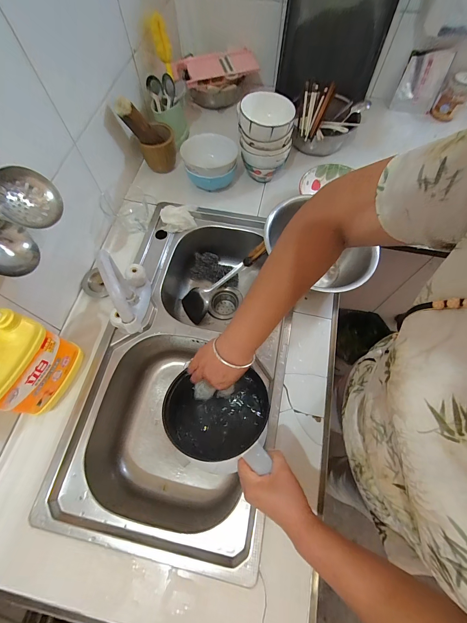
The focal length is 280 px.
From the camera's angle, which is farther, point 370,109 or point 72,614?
point 370,109

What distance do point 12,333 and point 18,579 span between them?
407 mm

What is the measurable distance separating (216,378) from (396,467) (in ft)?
0.83

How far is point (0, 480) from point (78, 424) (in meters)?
0.16

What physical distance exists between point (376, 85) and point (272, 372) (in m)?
1.02

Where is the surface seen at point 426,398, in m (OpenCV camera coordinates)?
(0.167, 0.077, 0.241)

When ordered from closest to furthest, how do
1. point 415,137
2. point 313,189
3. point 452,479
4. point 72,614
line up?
point 452,479 < point 72,614 < point 313,189 < point 415,137

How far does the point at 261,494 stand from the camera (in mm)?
369

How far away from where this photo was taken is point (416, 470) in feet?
0.78

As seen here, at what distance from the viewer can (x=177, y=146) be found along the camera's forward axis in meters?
0.80

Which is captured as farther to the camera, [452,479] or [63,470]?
[63,470]

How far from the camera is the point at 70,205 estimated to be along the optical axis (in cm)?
67.1

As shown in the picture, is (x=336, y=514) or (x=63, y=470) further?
(x=336, y=514)

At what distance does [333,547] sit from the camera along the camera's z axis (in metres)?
0.33

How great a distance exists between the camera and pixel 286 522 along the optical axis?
35.2 centimetres

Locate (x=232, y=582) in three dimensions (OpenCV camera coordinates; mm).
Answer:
(-2, 436, 433)

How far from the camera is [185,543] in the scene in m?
0.47

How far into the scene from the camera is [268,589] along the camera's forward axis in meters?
0.43

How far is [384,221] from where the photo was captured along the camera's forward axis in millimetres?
285

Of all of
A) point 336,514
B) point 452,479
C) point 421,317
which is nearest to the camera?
point 452,479

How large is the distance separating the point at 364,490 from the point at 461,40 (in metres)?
1.09

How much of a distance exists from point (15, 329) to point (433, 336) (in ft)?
1.75

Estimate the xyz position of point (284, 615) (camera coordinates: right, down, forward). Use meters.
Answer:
(0.079, 0.471, 0.417)
